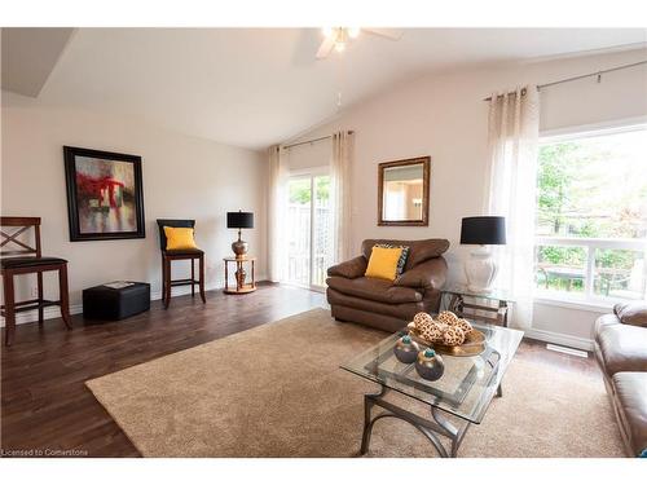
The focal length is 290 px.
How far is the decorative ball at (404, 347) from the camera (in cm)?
157.9
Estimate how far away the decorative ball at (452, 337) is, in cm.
166.5
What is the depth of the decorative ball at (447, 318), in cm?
188.8
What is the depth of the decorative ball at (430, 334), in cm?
169.6
